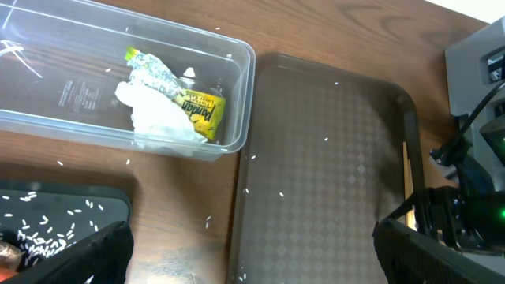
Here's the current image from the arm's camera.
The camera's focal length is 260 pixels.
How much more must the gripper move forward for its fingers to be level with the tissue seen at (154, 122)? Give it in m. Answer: 0.20 m
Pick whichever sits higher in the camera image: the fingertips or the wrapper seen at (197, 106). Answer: the wrapper seen at (197, 106)
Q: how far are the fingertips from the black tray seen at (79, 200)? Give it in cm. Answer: 27 cm
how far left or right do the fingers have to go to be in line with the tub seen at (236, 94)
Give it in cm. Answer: 2 cm to the left
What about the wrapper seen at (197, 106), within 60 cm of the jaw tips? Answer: yes
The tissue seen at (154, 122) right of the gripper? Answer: no
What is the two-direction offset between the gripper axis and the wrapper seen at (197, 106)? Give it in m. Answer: 0.08 m to the left / 0.04 m down
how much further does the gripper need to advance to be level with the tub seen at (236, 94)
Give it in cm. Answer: 24 cm
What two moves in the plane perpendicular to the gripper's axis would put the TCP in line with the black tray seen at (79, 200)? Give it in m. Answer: 0.19 m to the left / 0.11 m down
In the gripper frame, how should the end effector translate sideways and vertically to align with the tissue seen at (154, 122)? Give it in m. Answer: 0.11 m to the left / 0.04 m down
